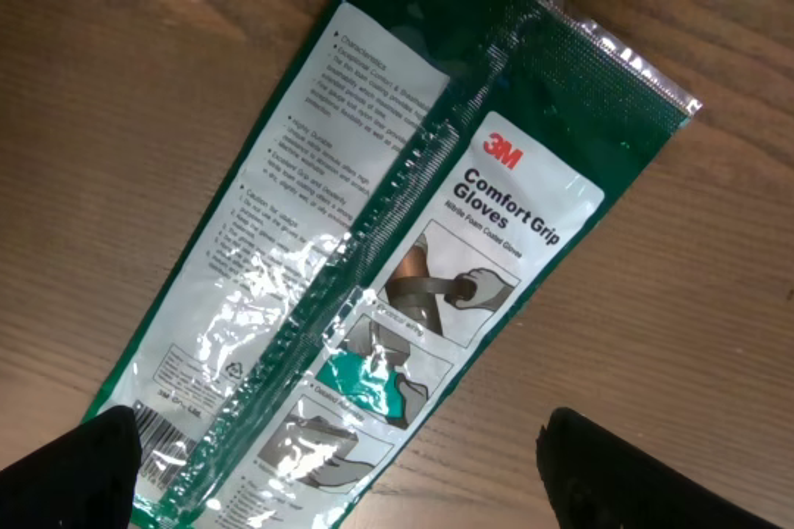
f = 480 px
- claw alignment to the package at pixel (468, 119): 5 cm right; 4 cm up
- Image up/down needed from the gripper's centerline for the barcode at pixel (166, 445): down
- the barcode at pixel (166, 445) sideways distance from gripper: 8 cm left
